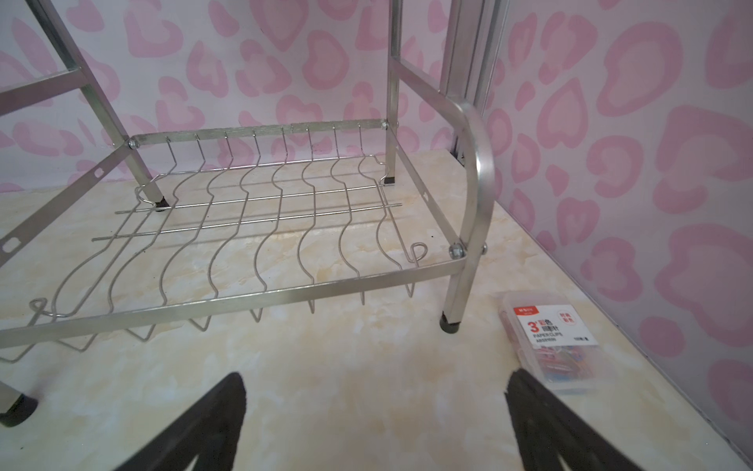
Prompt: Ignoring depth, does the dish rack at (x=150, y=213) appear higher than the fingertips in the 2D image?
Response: Yes.

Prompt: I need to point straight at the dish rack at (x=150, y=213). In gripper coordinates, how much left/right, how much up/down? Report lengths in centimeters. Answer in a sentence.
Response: The sideways and vertical offset from the gripper's axis to the dish rack at (x=150, y=213) is 28.0 cm to the left and 3.7 cm down.

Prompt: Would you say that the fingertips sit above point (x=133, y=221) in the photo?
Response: No.

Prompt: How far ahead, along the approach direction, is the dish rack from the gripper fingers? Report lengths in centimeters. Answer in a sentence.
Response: To be level with the dish rack, the gripper must still advance 25.2 cm.

